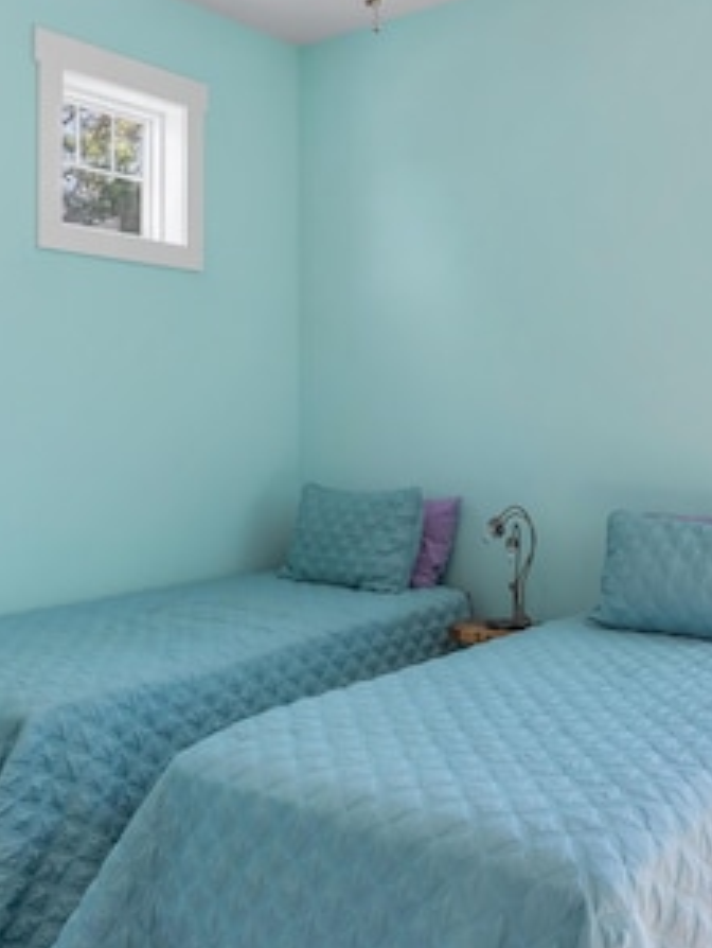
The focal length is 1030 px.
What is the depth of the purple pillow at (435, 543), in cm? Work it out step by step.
Edge pixels: (445, 497), (430, 587)
True size ≈ 33.5 cm
Size in the image = √((445 − 430)² + (587 − 497)²) = 91 px
Distance = focal length × true size / size in the image = 1030 × 33.5 / 91 = 379.2 cm
